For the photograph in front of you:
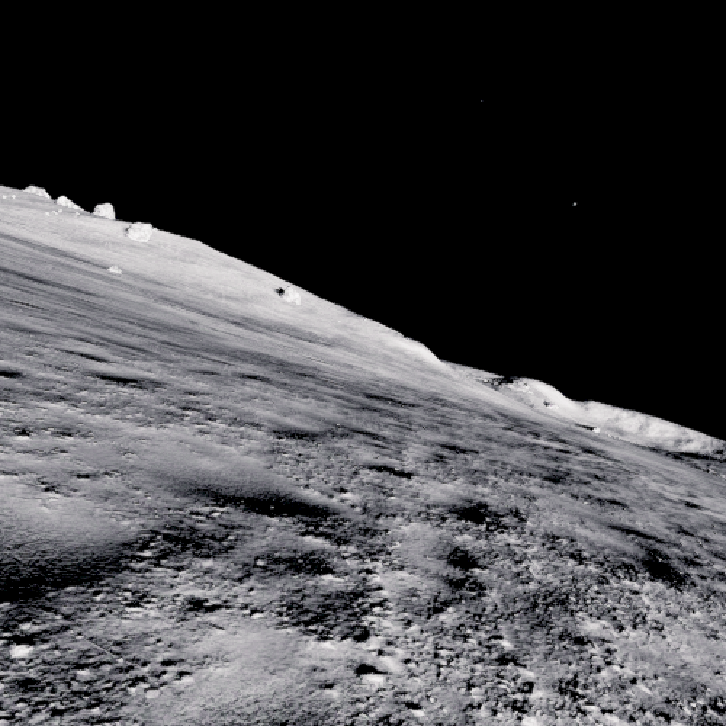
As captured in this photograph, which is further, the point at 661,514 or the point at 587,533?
the point at 661,514

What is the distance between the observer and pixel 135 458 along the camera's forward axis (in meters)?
3.03

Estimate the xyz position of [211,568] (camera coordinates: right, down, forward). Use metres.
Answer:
(-0.71, 0.95, 2.06)

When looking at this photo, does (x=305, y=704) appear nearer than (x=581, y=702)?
Yes

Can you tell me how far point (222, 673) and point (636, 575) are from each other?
439 centimetres

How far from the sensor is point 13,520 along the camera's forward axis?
187 cm

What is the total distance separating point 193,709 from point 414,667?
0.95 m

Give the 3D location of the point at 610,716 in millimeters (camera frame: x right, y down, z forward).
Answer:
(1075, 1553, 2059)

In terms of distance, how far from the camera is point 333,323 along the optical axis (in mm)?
73702

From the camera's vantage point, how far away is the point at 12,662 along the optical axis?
48.3 inches

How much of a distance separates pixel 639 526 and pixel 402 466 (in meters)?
4.15

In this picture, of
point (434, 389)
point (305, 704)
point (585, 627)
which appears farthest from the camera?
point (434, 389)

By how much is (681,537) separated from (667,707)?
248 inches

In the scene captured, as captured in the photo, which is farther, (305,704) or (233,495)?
(233,495)

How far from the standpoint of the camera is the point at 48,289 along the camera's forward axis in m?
13.1

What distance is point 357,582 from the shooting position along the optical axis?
243 centimetres

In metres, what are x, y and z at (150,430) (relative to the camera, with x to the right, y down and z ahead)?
(-1.77, 0.57, 3.72)

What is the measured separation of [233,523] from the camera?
8.51 feet

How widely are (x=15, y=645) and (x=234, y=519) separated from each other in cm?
140

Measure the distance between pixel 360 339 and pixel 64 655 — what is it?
68791 mm

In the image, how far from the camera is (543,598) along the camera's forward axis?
313 centimetres

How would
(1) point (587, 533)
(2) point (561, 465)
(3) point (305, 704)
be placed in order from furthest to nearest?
1. (2) point (561, 465)
2. (1) point (587, 533)
3. (3) point (305, 704)

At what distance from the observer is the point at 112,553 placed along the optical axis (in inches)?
74.7
